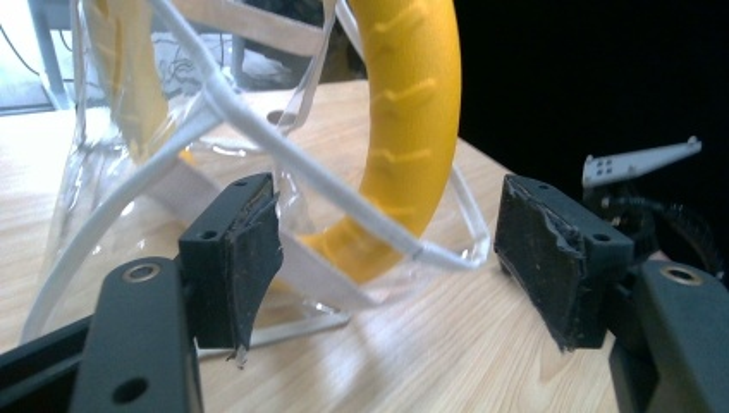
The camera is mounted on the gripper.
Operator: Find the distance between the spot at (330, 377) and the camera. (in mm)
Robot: ~254mm
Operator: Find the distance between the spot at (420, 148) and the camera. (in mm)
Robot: ~157mm
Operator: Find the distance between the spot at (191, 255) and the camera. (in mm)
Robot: ~75mm
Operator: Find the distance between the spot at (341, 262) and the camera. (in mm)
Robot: ~187mm
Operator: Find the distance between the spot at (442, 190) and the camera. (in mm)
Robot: ~174mm
